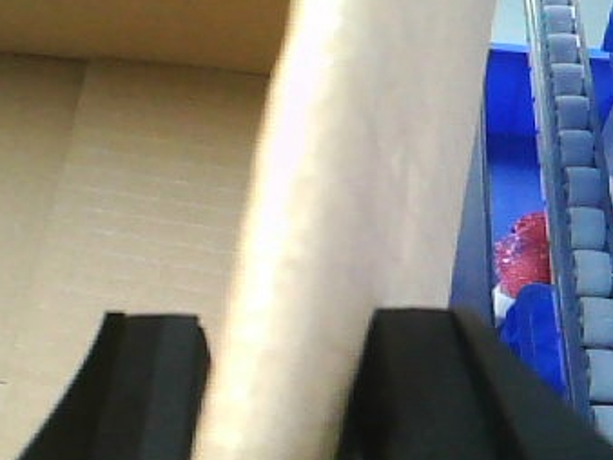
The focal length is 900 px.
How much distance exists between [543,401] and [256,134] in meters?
0.255

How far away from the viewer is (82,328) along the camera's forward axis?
32.5cm

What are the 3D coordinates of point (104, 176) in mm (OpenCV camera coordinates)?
(-78, -20, 340)

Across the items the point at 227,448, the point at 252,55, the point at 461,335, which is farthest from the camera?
the point at 252,55

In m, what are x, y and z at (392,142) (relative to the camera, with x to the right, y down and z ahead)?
(0.011, -0.011, 0.111)

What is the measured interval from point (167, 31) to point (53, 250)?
0.310ft

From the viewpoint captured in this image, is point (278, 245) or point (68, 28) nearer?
point (278, 245)

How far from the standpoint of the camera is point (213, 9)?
289mm

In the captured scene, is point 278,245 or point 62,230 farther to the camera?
point 62,230

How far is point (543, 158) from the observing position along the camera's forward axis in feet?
2.132

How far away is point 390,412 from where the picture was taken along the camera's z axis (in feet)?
0.303

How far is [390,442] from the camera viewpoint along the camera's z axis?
0.296 ft

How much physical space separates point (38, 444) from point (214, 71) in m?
0.264

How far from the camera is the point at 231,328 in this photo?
8.3cm

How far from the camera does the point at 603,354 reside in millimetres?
556

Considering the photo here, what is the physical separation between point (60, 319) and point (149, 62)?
10.4cm

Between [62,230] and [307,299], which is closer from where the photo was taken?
[307,299]

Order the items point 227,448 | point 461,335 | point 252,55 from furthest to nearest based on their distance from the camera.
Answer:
point 252,55 > point 461,335 > point 227,448

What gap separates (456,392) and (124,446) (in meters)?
0.033

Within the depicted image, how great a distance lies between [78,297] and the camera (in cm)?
32.9

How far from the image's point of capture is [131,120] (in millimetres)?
344

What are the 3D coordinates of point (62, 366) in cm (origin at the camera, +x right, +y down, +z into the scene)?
(-8.7, 4.8, 32.4)

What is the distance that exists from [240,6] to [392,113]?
188 millimetres
